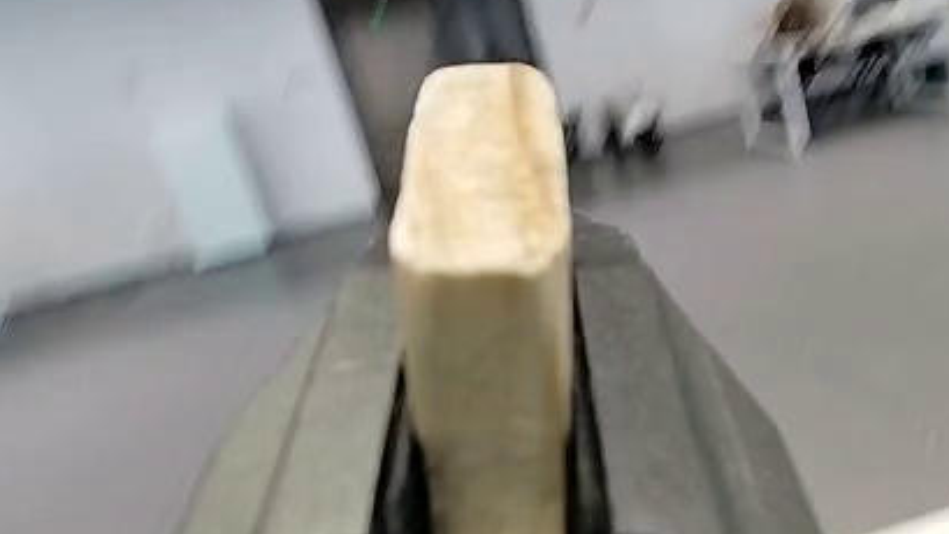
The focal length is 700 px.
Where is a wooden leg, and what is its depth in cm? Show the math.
Position in the image: (486, 398)
Edges: (407, 402), (569, 402)
Size in pixels = 569 - 407 = 162 px
Physical size: about 1.5 cm
Depth = focal length * physical size / size in pixels = 700 * 1.5 / 162 = 6.5 cm
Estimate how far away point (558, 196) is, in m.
0.066
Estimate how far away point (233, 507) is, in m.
0.057
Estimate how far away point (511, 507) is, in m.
0.068
